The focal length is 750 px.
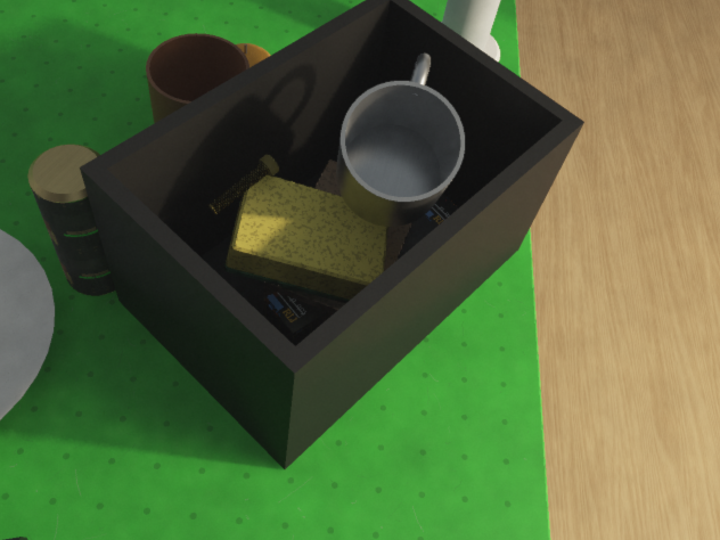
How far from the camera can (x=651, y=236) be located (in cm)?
194.0

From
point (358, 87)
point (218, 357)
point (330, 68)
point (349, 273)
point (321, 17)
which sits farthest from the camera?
point (321, 17)

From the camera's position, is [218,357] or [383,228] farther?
[383,228]

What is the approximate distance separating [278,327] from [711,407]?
1412 mm

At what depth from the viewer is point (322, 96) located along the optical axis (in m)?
0.635

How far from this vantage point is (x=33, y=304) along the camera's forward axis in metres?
0.597

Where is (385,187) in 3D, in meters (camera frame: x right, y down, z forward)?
(0.020, -0.064, 0.584)

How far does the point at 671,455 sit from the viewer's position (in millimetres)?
1614

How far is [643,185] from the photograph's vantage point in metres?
2.035

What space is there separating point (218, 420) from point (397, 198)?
22.7 centimetres

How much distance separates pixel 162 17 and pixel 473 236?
1.584 feet

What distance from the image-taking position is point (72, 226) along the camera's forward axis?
0.541 m

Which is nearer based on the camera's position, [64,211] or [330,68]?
[64,211]

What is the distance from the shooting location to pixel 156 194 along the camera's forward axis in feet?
1.795

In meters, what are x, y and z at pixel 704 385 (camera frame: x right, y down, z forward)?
(0.787, 0.264, 1.717)

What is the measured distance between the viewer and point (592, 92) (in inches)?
87.15

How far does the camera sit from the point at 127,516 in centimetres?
53.5

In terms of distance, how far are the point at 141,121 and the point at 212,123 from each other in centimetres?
22.6

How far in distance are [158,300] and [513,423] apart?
295 mm

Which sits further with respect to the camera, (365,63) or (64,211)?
(365,63)

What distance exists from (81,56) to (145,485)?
459 millimetres

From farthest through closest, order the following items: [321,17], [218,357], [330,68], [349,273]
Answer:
[321,17] > [330,68] > [349,273] > [218,357]

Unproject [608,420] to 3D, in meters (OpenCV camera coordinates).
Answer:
(0.543, 0.329, 1.641)
